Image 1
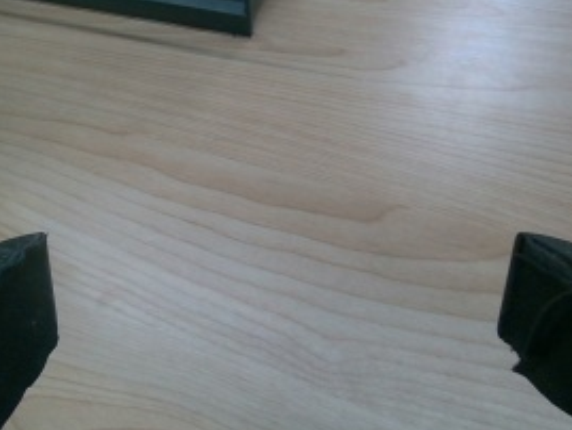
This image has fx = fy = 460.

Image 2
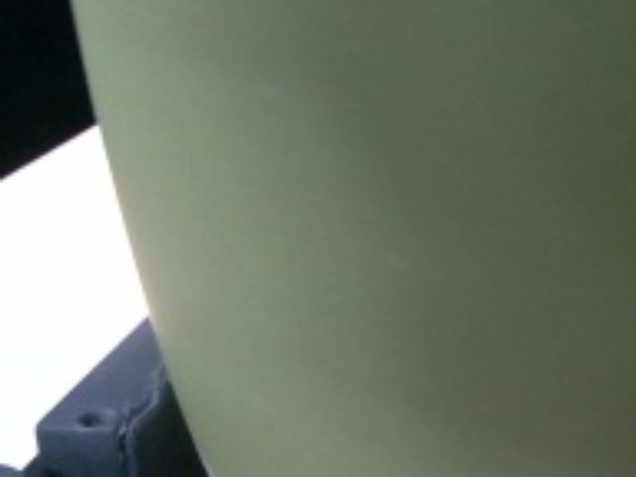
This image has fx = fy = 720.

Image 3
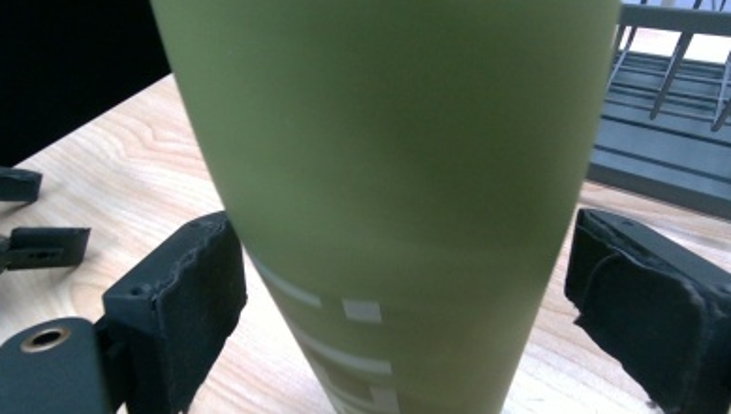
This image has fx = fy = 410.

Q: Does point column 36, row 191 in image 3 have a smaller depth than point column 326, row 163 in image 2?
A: No.
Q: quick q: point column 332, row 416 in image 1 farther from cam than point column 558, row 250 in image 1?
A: Yes.
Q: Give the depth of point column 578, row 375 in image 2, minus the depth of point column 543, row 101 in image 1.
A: -19.5 cm.
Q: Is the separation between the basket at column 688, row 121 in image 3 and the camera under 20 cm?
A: No.
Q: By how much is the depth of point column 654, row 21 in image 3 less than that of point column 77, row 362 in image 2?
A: 14.1 cm.
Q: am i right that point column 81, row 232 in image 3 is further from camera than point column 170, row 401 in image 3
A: Yes.
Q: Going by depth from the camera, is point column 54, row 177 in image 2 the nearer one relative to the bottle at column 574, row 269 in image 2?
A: No.
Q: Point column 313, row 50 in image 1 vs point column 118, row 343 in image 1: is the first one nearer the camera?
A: No.
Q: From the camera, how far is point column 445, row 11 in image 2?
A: About 3.6 cm.
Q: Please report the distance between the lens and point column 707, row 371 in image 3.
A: About 6.3 cm.
